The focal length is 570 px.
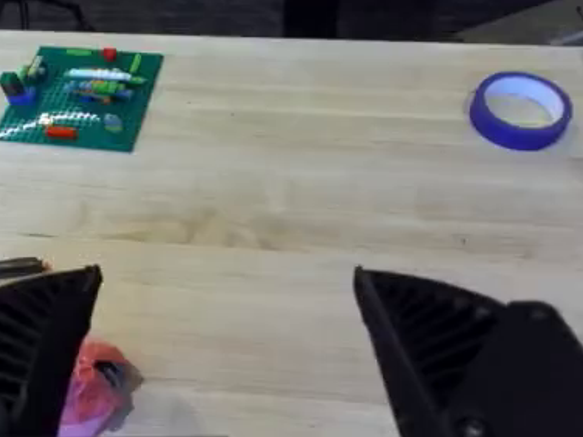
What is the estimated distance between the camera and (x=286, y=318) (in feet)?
1.619

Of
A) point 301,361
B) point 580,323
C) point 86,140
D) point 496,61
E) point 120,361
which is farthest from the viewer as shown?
point 496,61

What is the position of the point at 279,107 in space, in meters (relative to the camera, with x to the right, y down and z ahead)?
(-0.014, -0.125, 0.643)

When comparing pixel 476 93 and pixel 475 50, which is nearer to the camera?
pixel 476 93

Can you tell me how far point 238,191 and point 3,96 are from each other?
31.4 cm

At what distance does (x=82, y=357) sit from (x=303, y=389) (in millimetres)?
177

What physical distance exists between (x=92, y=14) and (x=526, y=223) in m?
2.067

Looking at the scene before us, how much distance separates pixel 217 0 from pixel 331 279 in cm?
199.7

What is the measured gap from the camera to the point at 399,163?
0.602 meters

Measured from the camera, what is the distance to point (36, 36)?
2.312 ft

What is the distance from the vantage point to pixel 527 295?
521mm

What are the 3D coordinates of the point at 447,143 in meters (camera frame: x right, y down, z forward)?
(0.161, -0.079, 0.621)

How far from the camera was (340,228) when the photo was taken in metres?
0.551

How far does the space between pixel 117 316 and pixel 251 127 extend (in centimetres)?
25.7

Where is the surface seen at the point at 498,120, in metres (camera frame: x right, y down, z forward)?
(0.208, -0.100, 0.608)

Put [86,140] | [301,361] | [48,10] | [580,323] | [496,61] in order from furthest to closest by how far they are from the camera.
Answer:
[48,10]
[496,61]
[86,140]
[580,323]
[301,361]

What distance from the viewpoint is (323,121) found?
63.2cm

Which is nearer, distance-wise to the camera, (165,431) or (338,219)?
(165,431)

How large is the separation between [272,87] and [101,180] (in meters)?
0.226

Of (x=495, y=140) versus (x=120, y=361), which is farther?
(x=495, y=140)

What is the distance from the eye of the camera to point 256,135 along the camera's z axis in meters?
0.617

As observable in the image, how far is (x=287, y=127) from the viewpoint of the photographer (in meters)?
0.626

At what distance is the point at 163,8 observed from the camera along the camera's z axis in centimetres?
221.2
